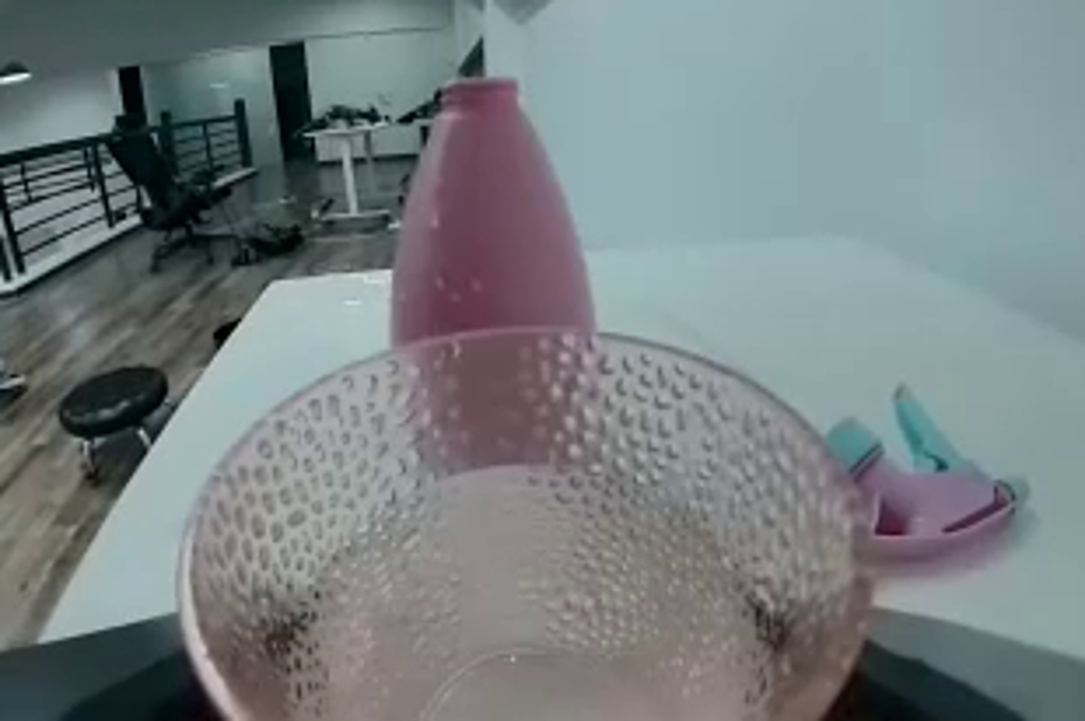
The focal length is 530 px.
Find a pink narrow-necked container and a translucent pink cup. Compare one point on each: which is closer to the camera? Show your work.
Pink narrow-necked container: pixel (488, 243), depth ≈ 17.2 cm
Translucent pink cup: pixel (582, 505), depth ≈ 9.4 cm
Depths: 9.4 < 17.2
Closer: translucent pink cup
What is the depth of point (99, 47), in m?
4.084
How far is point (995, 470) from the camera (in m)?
0.198
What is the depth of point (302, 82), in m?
4.696
